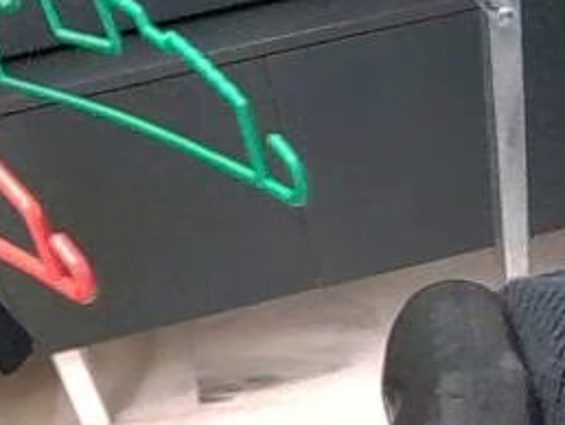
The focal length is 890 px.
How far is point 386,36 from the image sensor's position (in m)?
0.972

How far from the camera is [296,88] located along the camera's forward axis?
0.989m

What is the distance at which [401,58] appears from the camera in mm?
984

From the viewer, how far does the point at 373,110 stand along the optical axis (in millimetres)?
1008

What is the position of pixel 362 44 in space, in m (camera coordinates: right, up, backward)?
(0.089, 0.181, -0.974)

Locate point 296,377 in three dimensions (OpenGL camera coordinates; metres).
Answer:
(0.023, -0.245, -1.309)

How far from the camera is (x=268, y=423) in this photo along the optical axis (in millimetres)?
1238

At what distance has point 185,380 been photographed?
1.365m

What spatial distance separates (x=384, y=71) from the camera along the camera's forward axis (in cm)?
98.8

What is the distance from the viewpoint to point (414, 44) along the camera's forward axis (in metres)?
0.978

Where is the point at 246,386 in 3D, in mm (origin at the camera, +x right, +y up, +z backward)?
(-51, -258, -1316)

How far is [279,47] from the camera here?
38.29 inches
